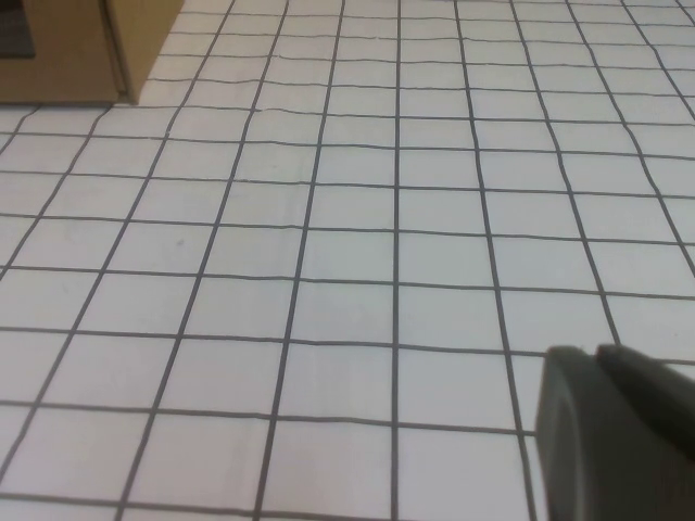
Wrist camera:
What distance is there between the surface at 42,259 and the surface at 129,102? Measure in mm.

156 mm

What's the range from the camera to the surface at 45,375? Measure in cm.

27.8 cm

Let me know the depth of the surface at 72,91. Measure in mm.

431 mm

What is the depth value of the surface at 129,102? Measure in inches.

17.5 in

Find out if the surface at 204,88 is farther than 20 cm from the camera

yes

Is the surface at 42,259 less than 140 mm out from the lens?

no

